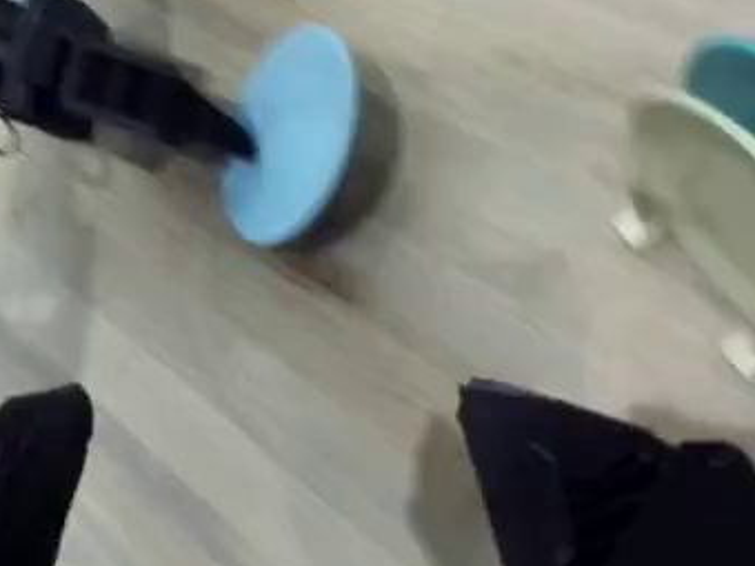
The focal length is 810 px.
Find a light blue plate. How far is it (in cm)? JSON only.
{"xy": [300, 92], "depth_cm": 42.7}
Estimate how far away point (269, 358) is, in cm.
45.0
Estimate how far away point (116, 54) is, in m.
0.405
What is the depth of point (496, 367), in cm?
38.9
